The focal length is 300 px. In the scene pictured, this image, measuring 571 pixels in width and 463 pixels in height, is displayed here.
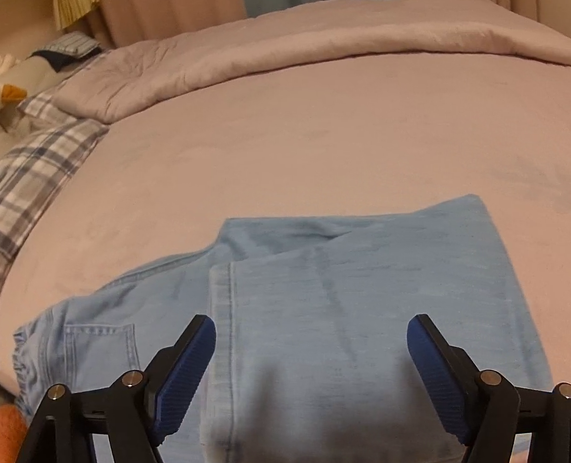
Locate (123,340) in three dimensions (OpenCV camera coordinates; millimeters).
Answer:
(-144, 92, 219)

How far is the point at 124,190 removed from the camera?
426mm

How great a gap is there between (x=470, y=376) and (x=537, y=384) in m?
0.120

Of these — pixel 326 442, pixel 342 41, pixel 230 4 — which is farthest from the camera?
pixel 230 4

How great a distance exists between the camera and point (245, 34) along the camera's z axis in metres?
0.836

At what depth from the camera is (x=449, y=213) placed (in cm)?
19.6

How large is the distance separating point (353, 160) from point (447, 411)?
10.89 inches

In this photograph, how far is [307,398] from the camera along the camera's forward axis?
0.524 ft

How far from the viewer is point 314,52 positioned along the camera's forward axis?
0.581 metres

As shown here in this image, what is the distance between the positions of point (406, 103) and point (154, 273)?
390mm

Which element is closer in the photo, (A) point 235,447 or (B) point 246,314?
(A) point 235,447

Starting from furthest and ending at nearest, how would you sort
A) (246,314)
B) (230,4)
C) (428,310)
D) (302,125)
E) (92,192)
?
(230,4), (92,192), (302,125), (246,314), (428,310)

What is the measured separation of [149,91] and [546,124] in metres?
0.909

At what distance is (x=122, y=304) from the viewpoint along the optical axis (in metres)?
0.233

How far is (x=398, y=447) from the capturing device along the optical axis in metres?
0.123

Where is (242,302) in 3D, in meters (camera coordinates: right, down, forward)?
(-0.030, 0.049, 0.203)

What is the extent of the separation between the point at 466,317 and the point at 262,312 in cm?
13.7

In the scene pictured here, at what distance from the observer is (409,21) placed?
540mm

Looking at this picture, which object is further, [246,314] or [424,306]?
[246,314]

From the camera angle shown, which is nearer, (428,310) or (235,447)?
(235,447)

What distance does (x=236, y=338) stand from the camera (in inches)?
7.80

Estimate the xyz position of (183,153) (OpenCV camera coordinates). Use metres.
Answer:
(-0.164, -0.124, 0.445)

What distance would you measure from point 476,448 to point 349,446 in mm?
117
